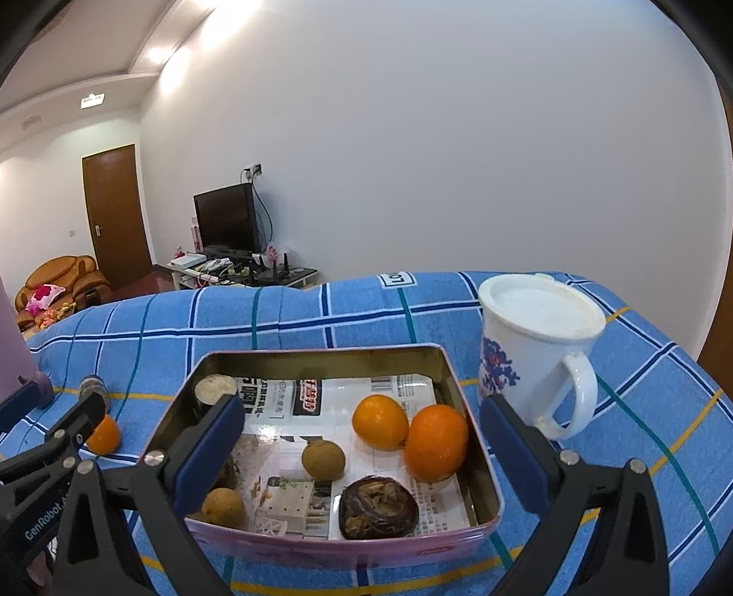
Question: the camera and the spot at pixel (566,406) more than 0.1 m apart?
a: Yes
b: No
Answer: a

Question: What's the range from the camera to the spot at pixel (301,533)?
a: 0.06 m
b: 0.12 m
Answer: b

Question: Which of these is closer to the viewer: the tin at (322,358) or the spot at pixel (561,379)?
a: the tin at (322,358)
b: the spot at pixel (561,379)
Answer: b

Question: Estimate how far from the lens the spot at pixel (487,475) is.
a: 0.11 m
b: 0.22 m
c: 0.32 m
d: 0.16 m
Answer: a

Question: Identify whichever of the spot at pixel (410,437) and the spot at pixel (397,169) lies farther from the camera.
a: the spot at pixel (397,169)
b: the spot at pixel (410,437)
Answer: a

